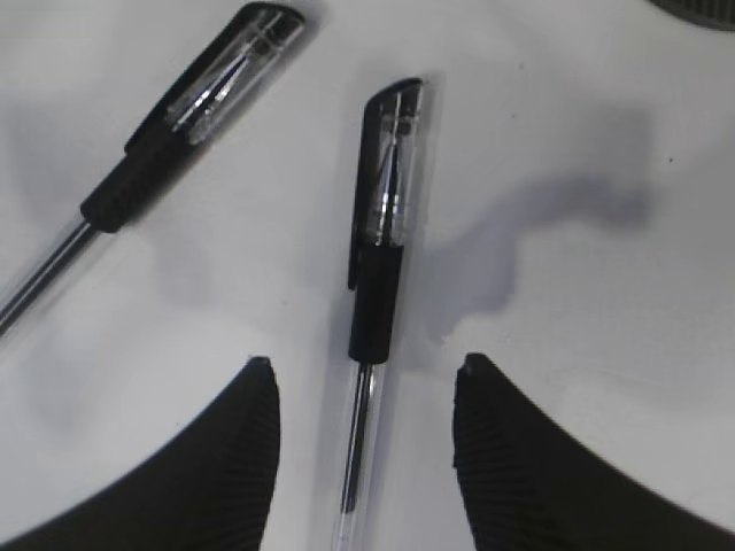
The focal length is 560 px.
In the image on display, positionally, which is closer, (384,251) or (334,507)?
(384,251)

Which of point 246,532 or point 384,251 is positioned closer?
point 246,532

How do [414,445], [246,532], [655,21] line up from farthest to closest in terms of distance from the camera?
[414,445], [655,21], [246,532]

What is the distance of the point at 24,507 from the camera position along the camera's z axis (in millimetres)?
160

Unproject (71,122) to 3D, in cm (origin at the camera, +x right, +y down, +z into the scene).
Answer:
(-7.2, -3.2, 13.8)

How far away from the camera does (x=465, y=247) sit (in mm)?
140

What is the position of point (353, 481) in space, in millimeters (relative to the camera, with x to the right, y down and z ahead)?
(-4, 61, 152)

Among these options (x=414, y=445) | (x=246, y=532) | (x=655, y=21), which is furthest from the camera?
(x=414, y=445)

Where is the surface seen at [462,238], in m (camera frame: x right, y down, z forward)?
(0.023, -0.004, 0.140)

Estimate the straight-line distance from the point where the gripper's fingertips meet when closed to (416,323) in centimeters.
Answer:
2.8

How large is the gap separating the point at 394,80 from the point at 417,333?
63 millimetres

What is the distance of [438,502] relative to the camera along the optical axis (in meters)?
0.154

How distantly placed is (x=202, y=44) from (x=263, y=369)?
7.8 centimetres

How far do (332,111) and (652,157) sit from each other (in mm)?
77

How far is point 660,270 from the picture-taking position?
0.139 m

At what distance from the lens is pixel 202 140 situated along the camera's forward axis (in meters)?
0.135

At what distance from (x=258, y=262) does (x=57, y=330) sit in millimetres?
56

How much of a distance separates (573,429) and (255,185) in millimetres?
103

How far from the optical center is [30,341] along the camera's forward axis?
149 mm

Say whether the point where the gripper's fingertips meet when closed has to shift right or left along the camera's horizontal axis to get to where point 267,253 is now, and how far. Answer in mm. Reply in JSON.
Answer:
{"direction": "left", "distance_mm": 25}

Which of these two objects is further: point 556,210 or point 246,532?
point 556,210

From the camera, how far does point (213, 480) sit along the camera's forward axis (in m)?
0.074

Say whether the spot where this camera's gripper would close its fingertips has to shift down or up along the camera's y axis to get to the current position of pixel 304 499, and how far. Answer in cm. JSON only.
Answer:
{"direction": "down", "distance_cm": 4.2}

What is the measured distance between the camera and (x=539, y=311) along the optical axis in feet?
0.467

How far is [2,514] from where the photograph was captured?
160mm

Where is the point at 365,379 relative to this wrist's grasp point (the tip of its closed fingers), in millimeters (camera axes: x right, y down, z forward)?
(0, 7, 25)

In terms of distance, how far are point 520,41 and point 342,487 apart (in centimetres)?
12.2
